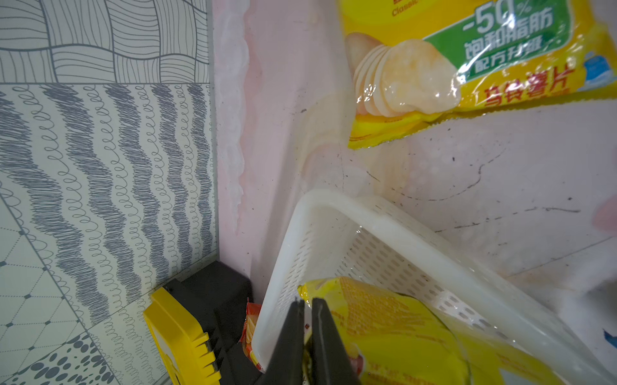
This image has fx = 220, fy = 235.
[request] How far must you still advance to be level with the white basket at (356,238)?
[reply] 16.3cm
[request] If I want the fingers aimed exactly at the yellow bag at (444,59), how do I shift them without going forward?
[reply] 8.3cm right, then 9.5cm up
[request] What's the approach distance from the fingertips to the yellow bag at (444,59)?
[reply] 8.8cm
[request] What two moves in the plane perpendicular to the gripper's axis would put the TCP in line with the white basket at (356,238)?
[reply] 6.5cm right, then 9.3cm down
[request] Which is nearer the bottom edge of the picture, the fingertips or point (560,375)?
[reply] point (560,375)
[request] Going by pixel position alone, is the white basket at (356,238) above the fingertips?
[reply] yes
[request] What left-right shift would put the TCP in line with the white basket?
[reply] 6.5cm right
